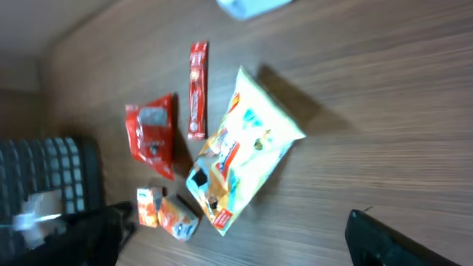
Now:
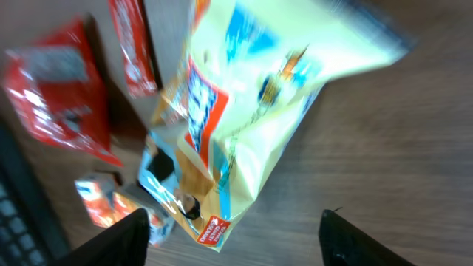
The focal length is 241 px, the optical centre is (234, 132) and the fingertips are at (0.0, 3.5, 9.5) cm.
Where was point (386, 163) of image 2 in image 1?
[321, 192]
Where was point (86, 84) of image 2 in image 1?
[165, 129]
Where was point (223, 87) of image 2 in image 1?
[238, 140]
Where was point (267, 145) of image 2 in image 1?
[258, 173]
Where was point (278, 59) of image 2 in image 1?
[263, 131]
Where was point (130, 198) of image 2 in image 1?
[171, 203]
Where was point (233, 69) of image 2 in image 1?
[244, 132]
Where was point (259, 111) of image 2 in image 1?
[254, 153]
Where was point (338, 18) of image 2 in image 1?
[284, 119]
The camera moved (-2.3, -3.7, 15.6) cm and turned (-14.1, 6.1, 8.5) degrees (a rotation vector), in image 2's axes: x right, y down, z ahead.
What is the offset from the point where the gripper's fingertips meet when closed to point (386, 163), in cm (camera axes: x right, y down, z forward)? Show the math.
In image 1: (321, 192)
Lens distortion: small
Without the rotation = (321, 192) rotated by (14.1, -6.1, -8.5) degrees = (294, 120)
Disparity in x = 294 - 386 = -92 px
Pixels from centre = 294 - 234 = 60 px
Depth = (focal length * move right - pixels from centre * move ahead) / disparity = (241 * (-2.3) - 60 * 15.6) / (-92) = (-554.3 - 936) / (-92) = -1490.3 / (-92) = 16.2 cm
Right of the camera: about 10.4 cm
Down from the camera: about 2.1 cm
From the fingertips = (right, down, depth) - fingertips = (10.4, 2.1, 16.2) - (0.0, 3.5, 9.5) = (10.4, -1.4, 6.7) cm
Between the fingers? no
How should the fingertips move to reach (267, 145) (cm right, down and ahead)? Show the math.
In image 1: (258, 173)
Lens distortion: small
Without the rotation = (258, 173) rotated by (14.1, -6.1, -8.5) degrees = (233, 111)
Disparity in x = 233 - 267 = -34 px
Pixels from centre = 233 - 234 = -1 px
Depth = (focal length * move right - pixels from centre * move ahead) / disparity = (241 * (-2.3) - (-1) * 15.6) / (-34) = (-554.3 - (-15.6)) / (-34) = -538.7 / (-34) = 15.8 cm
Right of the camera = (x - centre x) * depth / focal length = (267 - 234) * 15.8 / 241 = 2.2 cm
Down from the camera = (y - centre y) * depth / focal length = (145 - 132) * 15.8 / 241 = 0.9 cm
From the fingertips = (right, down, depth) - fingertips = (2.2, 0.9, 15.8) - (0.0, 3.5, 9.5) = (2.2, -2.6, 6.3) cm
Between the fingers? no
